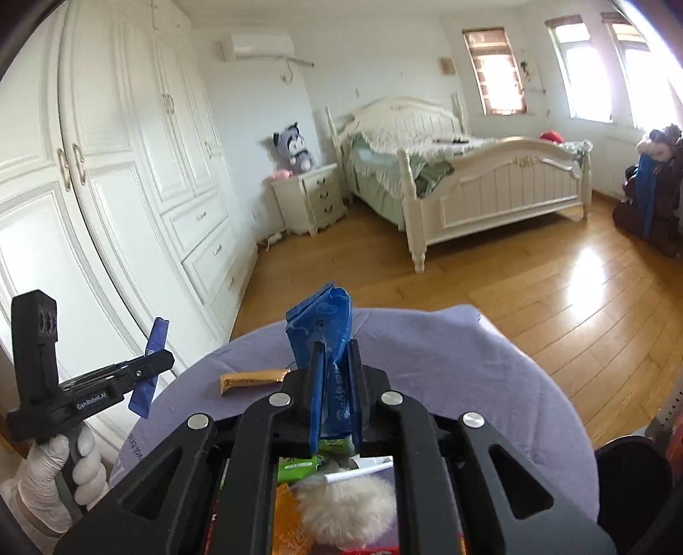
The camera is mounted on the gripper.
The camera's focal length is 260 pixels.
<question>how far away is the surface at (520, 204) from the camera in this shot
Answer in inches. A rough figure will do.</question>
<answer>Roughly 55 inches.</answer>
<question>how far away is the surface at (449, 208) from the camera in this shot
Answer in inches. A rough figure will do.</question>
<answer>Roughly 54 inches.</answer>
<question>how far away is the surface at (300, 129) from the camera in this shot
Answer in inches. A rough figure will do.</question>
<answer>Roughly 104 inches.</answer>
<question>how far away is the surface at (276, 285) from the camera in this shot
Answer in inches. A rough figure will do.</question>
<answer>Roughly 72 inches.</answer>
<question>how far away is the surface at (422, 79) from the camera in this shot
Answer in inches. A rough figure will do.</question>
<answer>Roughly 101 inches.</answer>
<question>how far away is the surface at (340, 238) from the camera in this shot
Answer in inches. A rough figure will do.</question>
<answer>Roughly 90 inches.</answer>
